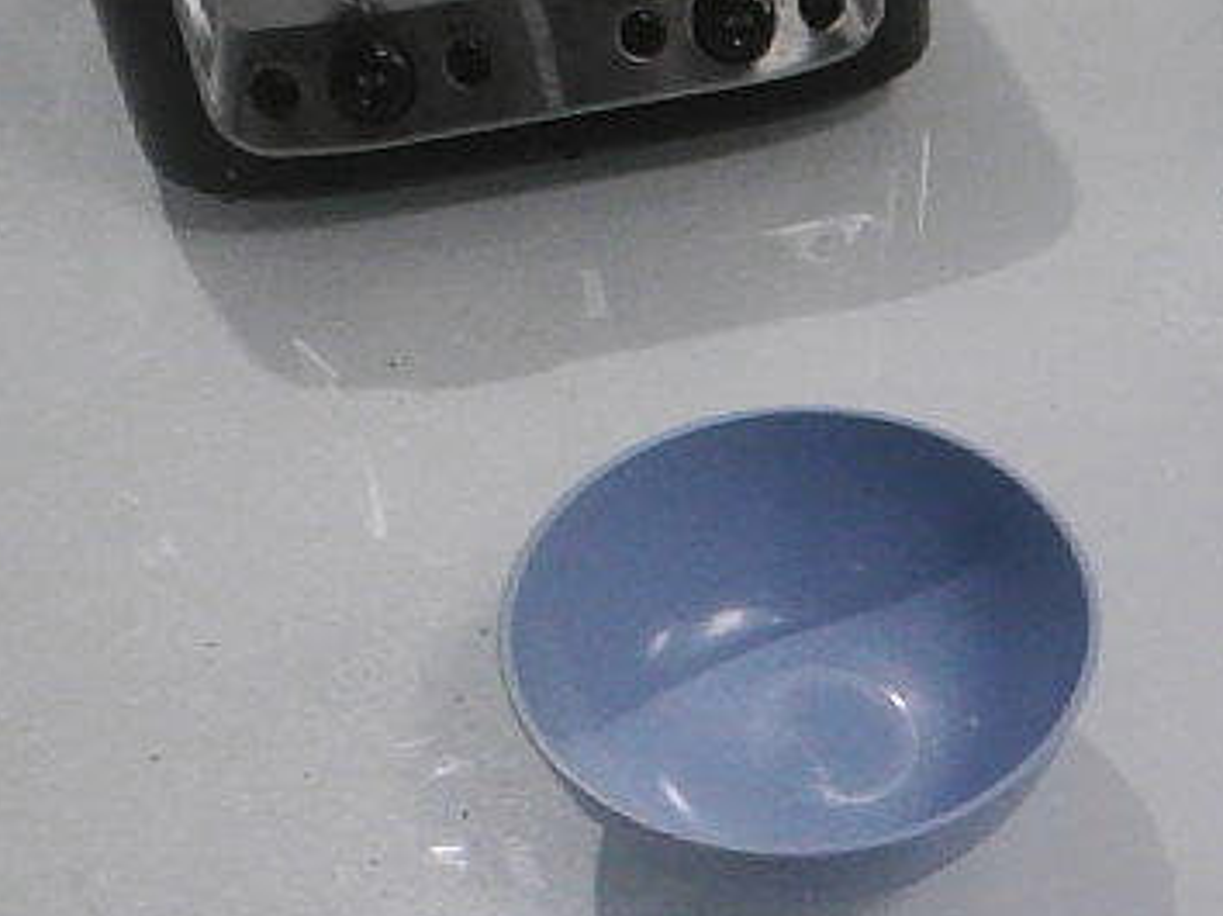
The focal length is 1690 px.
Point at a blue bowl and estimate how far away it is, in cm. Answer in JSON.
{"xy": [799, 634], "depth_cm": 43.5}
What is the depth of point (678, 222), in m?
0.558
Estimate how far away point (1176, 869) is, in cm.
40.0
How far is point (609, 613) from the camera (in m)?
0.417
